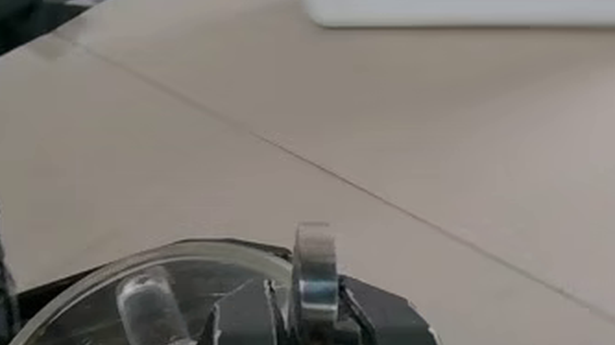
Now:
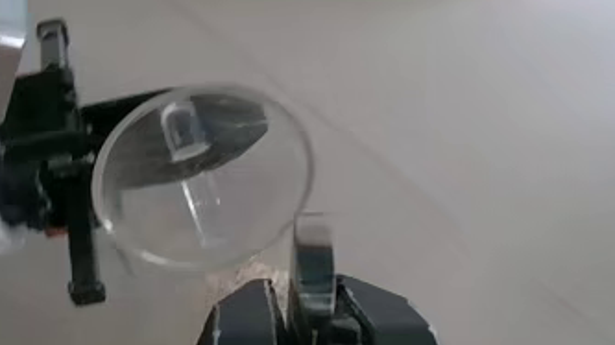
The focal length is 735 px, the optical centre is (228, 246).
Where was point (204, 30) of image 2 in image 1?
[316, 171]
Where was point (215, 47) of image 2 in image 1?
[334, 191]
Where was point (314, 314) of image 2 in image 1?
on the gripper
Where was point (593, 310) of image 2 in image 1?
out of view
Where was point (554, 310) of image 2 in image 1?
out of view
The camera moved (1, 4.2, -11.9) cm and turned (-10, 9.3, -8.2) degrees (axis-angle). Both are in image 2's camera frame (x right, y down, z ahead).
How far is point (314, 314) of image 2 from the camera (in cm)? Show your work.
Match in image 1: it moves with the camera, so can't triangulate
Depth by eye ~ 7.8 cm
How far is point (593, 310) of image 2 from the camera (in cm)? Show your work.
Match in image 1: out of view, so can't triangulate
Depth by eye ~ 30.3 cm
